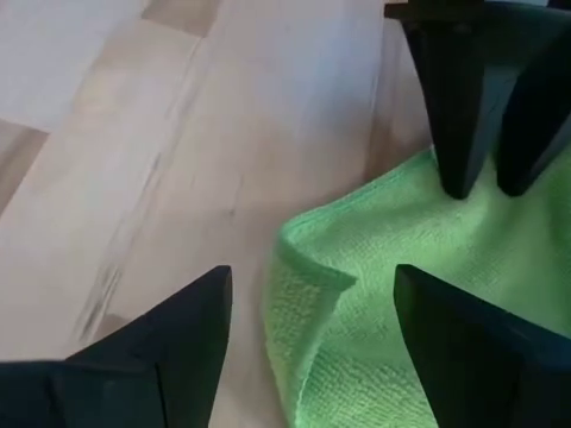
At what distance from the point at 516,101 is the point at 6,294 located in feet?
0.636

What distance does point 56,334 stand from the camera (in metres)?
0.116

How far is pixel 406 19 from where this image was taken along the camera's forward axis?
0.118m

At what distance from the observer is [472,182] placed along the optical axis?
0.147 metres

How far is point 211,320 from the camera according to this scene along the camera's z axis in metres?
0.082

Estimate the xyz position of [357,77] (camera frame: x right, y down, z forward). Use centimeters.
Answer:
(3.5, -6.7, 18.9)

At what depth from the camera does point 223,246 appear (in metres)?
0.139

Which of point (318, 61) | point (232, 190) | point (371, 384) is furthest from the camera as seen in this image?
point (318, 61)

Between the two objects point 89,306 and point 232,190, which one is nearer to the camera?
point 89,306

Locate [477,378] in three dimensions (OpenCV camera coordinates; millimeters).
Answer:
(34, 30, 69)

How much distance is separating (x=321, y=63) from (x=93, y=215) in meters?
0.125

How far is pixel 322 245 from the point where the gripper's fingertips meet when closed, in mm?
33

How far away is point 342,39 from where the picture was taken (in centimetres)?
19.9

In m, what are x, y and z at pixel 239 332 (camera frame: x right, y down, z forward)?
(-0.015, 0.039, 0.128)

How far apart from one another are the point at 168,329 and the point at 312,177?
0.103 m

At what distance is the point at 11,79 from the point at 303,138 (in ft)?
0.390

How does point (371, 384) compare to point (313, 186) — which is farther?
point (313, 186)

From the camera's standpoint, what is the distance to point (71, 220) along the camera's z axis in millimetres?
131

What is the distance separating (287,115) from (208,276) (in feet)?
0.317

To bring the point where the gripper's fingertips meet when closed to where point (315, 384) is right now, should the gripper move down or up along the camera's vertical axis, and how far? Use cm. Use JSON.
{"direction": "down", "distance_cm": 3.5}

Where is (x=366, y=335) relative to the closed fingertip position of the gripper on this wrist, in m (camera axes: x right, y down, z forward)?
(0.018, 0.022, 0.020)

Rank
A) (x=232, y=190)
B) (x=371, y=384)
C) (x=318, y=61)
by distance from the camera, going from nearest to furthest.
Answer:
1. (x=371, y=384)
2. (x=232, y=190)
3. (x=318, y=61)

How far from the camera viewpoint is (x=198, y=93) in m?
0.165

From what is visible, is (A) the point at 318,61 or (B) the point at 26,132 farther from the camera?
(A) the point at 318,61

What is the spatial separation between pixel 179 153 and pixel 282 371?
0.089m

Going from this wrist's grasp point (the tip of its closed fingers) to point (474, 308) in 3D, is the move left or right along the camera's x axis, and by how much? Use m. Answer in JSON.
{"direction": "right", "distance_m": 0.028}

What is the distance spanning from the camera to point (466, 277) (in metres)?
0.146
